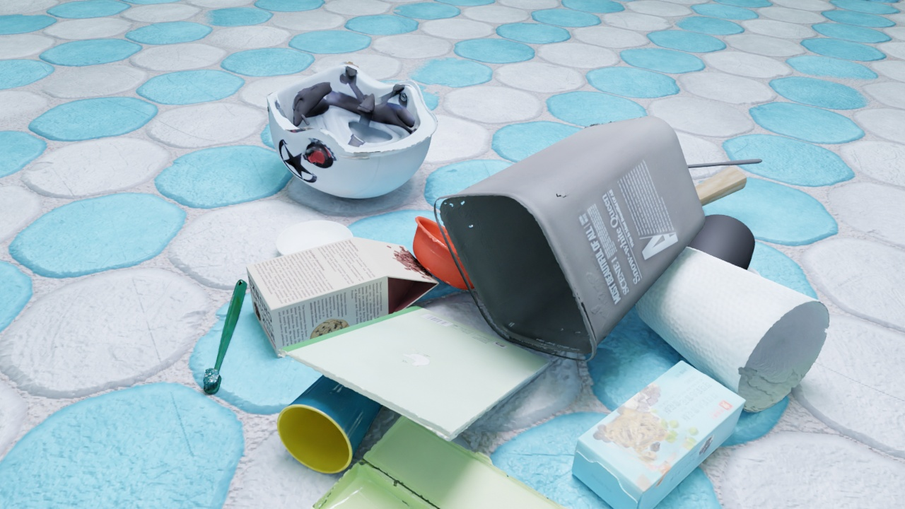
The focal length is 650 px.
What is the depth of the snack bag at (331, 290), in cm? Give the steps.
Edges: (256, 315), (413, 256)
Real span: about 20.4 cm
Apparent span = sqrt((413 - 256)^2 + (315 - 256)^2) = 168 px
Distance from the camera = focal length * real span / apparent span = 650 * 20.4 / 168 = 78.9 cm
